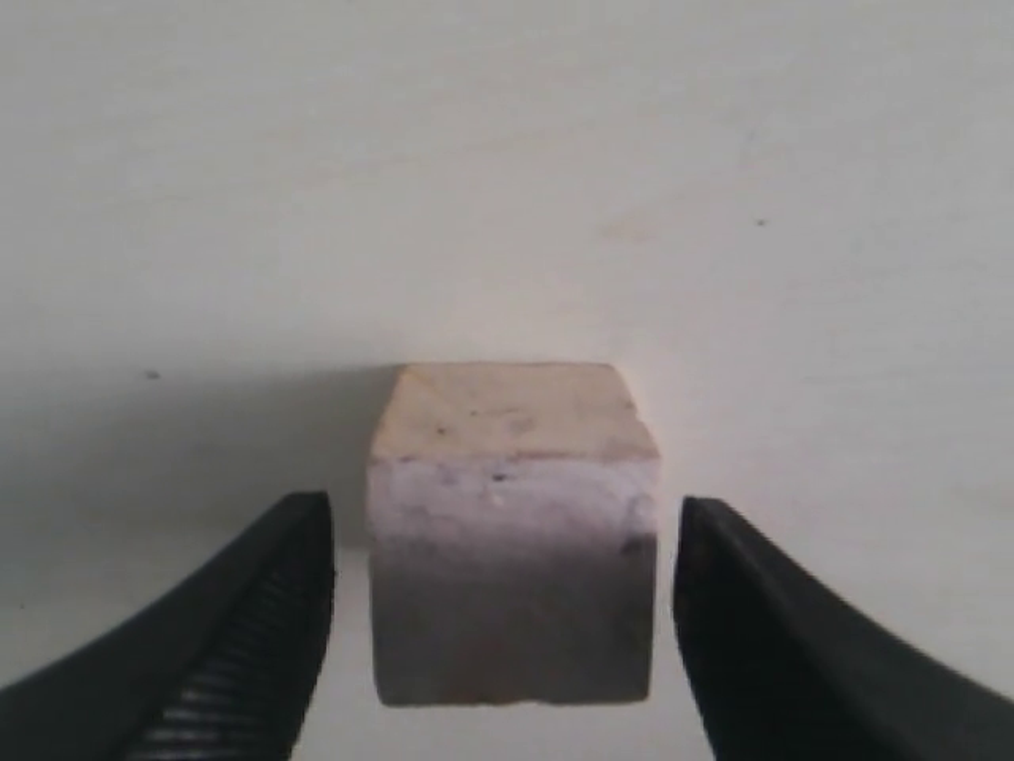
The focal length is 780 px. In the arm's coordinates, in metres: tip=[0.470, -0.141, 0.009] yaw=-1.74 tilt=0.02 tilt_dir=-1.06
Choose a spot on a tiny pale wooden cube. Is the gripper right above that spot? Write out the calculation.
Tiny pale wooden cube: pixel (517, 531)
Where the gripper would land: (514, 553)
Gap right in the image: about 0.000 m
Gap up in the image: about 0.012 m
Image right, in the arm's axes = (cos(yaw), sin(yaw)) = (cos(-1.74), sin(-1.74)) = (-0.168, -0.986)
Image up, in the arm's axes = (-sin(yaw), cos(yaw)) = (0.986, -0.168)
Move = gap right * image right + gap up * image up = 0.000 * (-0.168, -0.986) + 0.012 * (0.986, -0.168) = (0.012, -0.002) m
Goal = tip + move = (0.470, -0.141) + (0.012, -0.002) = (0.482, -0.143) m
Length of the move = sqrt(0.012^2 + (-0.002)^2) = 0.012 m
Lined up (within 0.02 m)? 0.012 < 0.02, so yes
